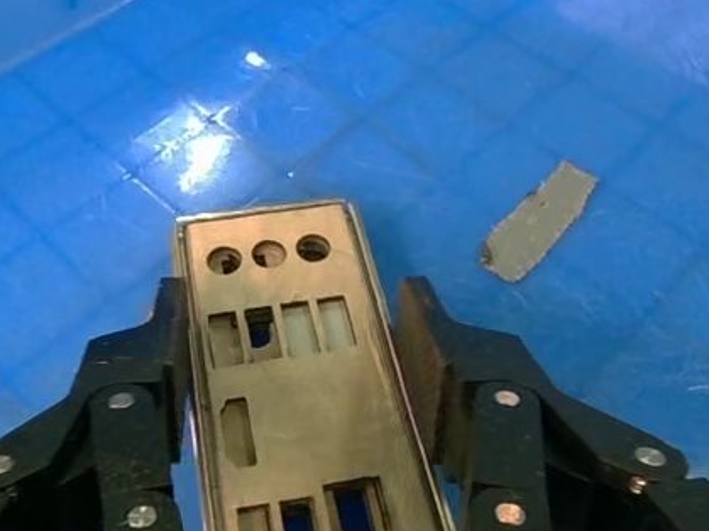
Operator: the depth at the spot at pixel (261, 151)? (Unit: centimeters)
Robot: 21.4 cm
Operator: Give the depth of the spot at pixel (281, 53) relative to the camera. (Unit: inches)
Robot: 9.4 in
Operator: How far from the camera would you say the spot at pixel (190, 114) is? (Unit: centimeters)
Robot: 22.1 cm
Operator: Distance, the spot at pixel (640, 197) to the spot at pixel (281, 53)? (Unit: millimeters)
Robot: 115 mm
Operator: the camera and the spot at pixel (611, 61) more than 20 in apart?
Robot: no
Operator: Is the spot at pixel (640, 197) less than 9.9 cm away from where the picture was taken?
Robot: no
